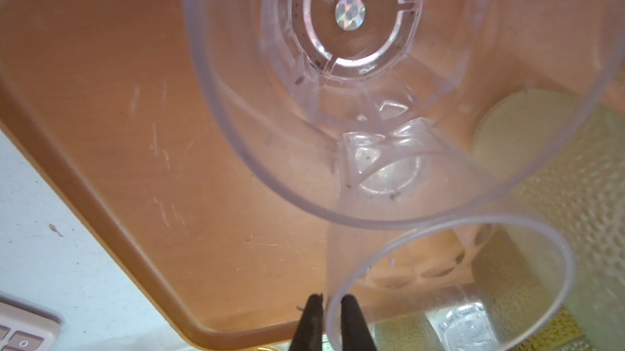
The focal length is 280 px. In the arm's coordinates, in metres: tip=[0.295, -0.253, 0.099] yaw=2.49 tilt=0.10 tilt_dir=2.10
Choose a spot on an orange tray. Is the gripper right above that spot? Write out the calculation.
Orange tray: at (59, 23)
Going straight down, the gripper lands at: (314, 171)
Offset right in the picture ≈ -0.109 m
Offset up in the picture ≈ 0.079 m
Picture right, in the arm's axes = (cos(yaw), sin(yaw)) = (cos(2.49), sin(2.49)) = (-0.795, 0.606)
Picture up, in the arm's axes = (-sin(yaw), cos(yaw)) = (-0.606, -0.795)
Move = offset right × picture right + offset up × picture up = -0.109 × (-0.795, 0.606) + 0.079 × (-0.606, -0.795) = (0.039, -0.129) m
Goal = tip + move = (0.295, -0.253) + (0.039, -0.129) = (0.334, -0.382) m
Distance to move = √(0.039² + (-0.129)²) = 0.135 m
Lined up (within 0.02 m)? 0.135 ≥ 0.02, so no
